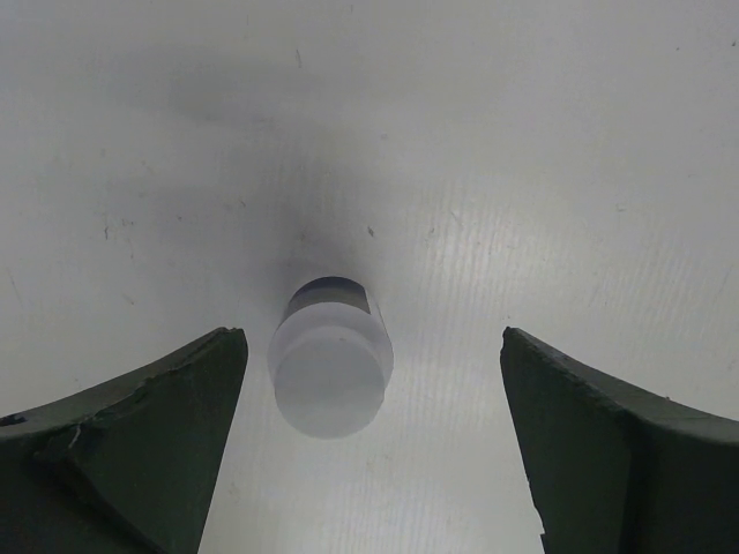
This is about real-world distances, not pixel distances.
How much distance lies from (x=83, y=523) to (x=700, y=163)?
299 millimetres

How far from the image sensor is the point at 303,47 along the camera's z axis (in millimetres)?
217

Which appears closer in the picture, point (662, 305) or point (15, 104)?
point (15, 104)

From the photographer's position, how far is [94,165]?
0.22m

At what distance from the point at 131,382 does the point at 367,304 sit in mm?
125

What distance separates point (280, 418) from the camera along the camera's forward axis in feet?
0.83

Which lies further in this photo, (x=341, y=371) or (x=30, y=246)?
(x=30, y=246)

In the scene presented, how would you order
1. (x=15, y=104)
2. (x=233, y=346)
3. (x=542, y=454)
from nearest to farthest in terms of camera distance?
1. (x=542, y=454)
2. (x=233, y=346)
3. (x=15, y=104)

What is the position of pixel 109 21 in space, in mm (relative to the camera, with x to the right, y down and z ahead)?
(-122, -122, 209)

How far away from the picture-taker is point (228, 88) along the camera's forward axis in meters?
0.22

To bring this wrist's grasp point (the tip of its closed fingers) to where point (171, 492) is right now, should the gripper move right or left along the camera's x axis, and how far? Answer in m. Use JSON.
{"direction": "left", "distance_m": 0.043}

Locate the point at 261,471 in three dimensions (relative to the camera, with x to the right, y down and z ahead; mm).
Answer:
(-62, 109, 258)

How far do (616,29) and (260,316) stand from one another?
0.23 meters

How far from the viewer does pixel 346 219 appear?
0.23 meters

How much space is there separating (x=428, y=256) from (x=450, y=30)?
11.2cm

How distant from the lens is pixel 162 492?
3.66 inches

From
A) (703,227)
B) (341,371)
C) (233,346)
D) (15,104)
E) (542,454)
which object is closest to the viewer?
(542,454)

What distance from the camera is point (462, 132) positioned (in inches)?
9.02

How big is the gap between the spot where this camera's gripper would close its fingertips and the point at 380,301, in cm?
9.4

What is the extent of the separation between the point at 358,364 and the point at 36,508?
10.5cm

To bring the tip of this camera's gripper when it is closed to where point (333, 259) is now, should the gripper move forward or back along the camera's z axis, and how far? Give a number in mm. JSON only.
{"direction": "forward", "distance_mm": 87}

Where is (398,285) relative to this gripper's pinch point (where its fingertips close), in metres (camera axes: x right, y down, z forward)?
(0.015, -0.016, 0.092)

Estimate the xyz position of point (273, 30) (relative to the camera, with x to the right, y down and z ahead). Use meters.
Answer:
(-0.046, -0.120, 0.215)

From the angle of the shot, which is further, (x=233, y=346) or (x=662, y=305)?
(x=662, y=305)

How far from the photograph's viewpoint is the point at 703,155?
241 millimetres

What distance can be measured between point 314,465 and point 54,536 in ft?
0.67

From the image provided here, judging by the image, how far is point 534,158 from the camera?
23.4cm
